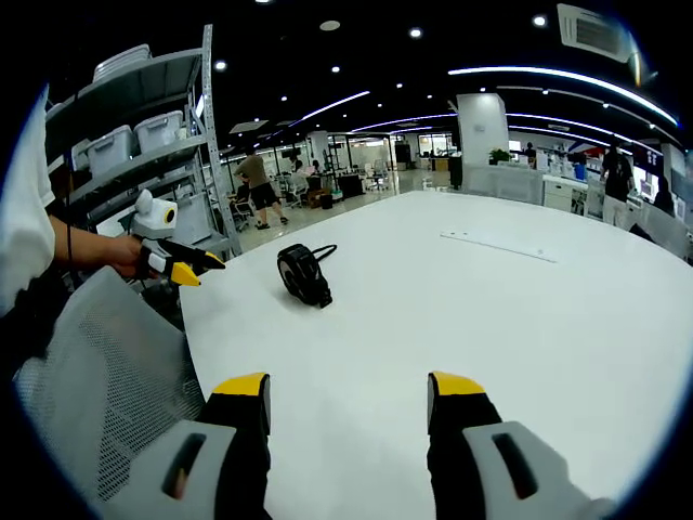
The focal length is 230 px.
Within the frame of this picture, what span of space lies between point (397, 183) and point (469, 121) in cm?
229.5

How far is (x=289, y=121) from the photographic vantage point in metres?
4.964

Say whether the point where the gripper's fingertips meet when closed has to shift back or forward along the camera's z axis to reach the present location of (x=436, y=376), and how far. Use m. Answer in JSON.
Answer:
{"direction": "back", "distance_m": 0.032}

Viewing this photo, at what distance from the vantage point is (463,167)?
102.5cm

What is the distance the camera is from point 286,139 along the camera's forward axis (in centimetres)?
518.5

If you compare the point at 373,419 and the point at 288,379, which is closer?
the point at 373,419

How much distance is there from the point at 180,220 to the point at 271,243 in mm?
702

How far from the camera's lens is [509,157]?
94.15 inches

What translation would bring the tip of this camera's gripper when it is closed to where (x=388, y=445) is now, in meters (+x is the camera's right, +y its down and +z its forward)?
(0.028, 0.085, 0.022)

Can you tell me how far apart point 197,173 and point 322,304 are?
5.053ft

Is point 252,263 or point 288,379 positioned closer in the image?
point 288,379

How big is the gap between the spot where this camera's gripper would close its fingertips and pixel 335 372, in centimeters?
11.9

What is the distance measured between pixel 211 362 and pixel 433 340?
0.292 meters

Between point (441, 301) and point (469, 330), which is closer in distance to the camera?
point (469, 330)

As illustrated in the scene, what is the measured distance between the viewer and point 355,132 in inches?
199.72

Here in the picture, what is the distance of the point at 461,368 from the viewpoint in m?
0.203

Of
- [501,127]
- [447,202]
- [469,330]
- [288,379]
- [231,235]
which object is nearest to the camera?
[288,379]

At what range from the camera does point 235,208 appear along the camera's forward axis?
3.701m

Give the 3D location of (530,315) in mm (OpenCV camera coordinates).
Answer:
(247, 64, 239)

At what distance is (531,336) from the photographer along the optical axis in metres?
0.209

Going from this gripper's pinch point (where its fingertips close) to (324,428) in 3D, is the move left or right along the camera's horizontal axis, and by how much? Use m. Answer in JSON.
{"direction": "left", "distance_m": 0.027}

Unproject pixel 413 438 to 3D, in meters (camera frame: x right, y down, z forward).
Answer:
(0.053, 0.142, 0.149)

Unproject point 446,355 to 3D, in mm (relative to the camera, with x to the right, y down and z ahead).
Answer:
(106, 96, 224)

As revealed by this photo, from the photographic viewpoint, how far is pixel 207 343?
291mm

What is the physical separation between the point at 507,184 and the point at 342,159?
5.125m

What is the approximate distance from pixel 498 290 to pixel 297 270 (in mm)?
313

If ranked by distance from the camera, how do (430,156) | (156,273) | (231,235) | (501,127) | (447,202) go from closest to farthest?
(156,273) → (447,202) → (231,235) → (501,127) → (430,156)
